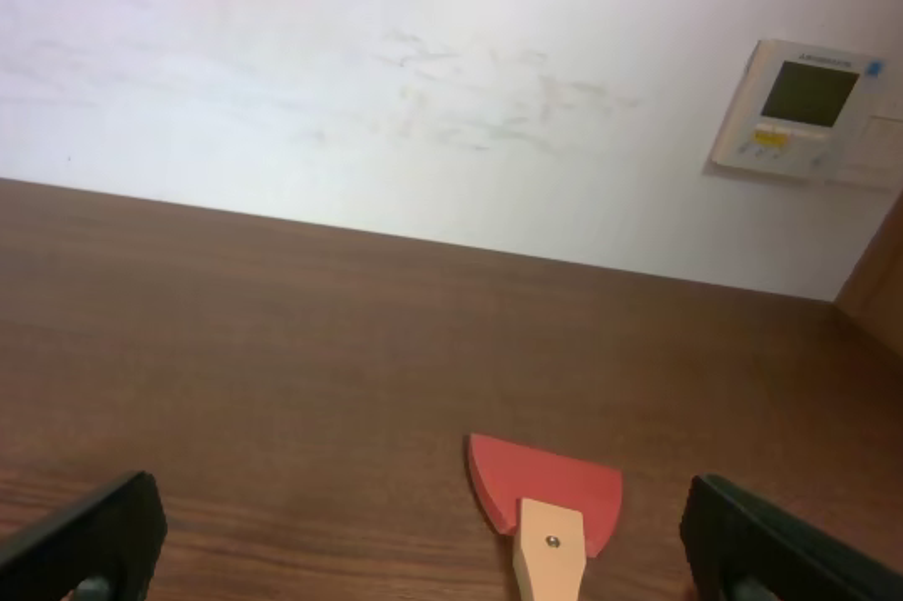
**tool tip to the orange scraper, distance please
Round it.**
From the end effector fingertips to the orange scraper it is 24 centimetres.

